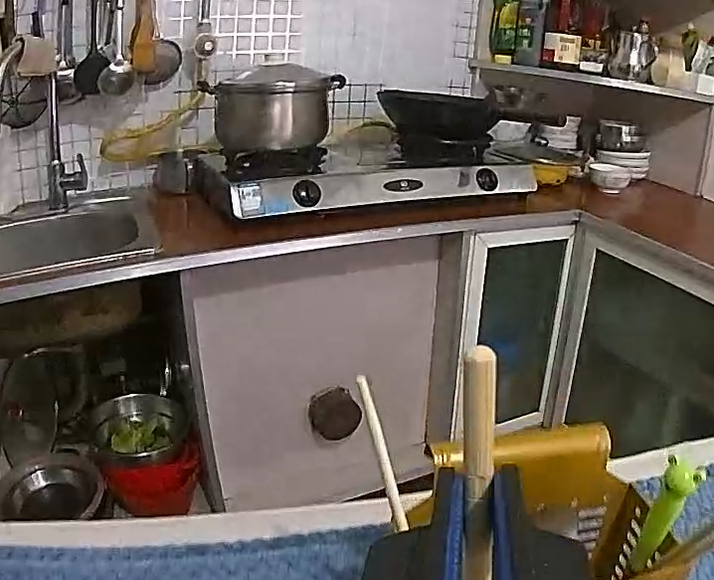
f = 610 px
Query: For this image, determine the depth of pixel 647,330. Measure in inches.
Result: Approximately 49.5 in.
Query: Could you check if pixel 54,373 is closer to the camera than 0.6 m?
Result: Nope
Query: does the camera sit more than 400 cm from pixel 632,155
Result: Nope
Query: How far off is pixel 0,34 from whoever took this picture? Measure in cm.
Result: I'd estimate 116.2 cm.
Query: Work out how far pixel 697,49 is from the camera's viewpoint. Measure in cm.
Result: I'd say 145.7 cm.
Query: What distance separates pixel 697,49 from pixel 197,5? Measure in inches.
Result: Around 53.1 in, point to point.
